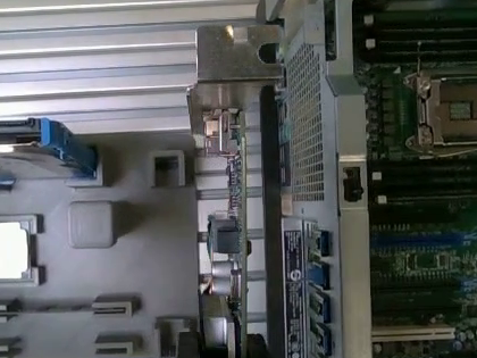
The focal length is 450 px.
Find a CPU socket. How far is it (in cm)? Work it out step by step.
Pixel: (462, 105)
Edges: (458, 71), (462, 153)
Span in pixels = sqrt((462 - 458)^2 + (153 - 71)^2) = 82 px
Actual span: about 7.3 cm
Depth = focal length * actual span / span in pixels = 450 * 7.3 / 82 = 40.1 cm
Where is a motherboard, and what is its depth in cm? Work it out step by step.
Pixel: (457, 82)
Edges: (451, 11), (469, 353)
Span in pixels = sqrt((469 - 451)^2 + (353 - 11)^2) = 342 px
Actual span: about 30.5 cm
Depth = focal length * actual span / span in pixels = 450 * 30.5 / 342 = 40.1 cm
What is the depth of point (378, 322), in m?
0.399
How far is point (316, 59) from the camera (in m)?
0.281
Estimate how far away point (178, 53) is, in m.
0.418
